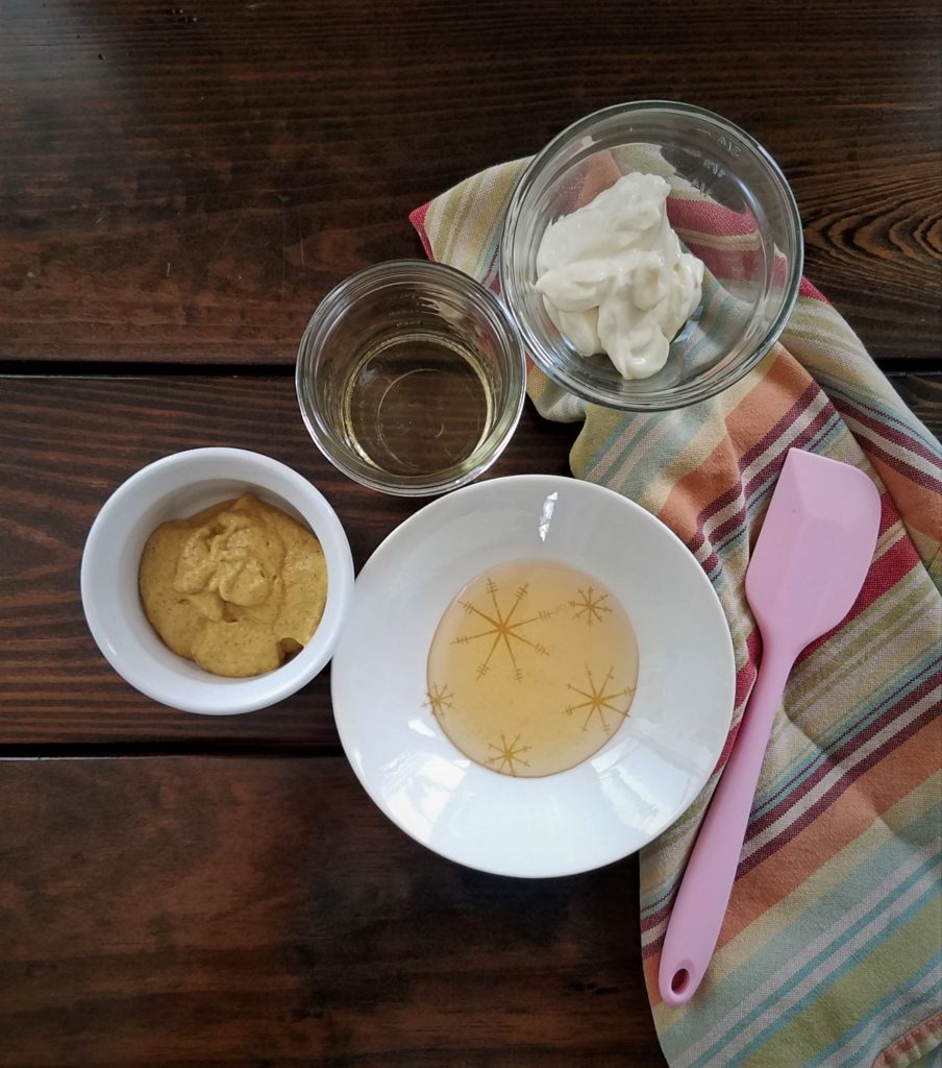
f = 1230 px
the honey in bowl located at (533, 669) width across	7.7 centimeters
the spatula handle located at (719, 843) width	1.7 centimeters
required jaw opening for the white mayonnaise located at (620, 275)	5.5 centimeters
